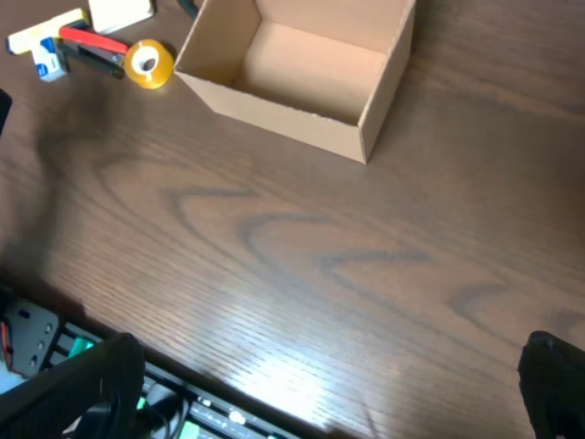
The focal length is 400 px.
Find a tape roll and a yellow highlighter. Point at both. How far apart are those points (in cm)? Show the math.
Tape roll: pixel (149, 66), depth: about 48.7 cm
Yellow highlighter: pixel (73, 18), depth: about 50.4 cm
Offset across the image: about 12.6 cm
Depth offset = 50.4 - 48.7 = 1.7 cm
Straight-line distance = sqrt(offset across the image^2 + depth offset^2) = sqrt(12.6^2 + 1.7^2) = 12.7 cm
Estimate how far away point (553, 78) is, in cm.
41.7
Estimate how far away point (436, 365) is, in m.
0.388
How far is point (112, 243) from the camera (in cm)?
46.1
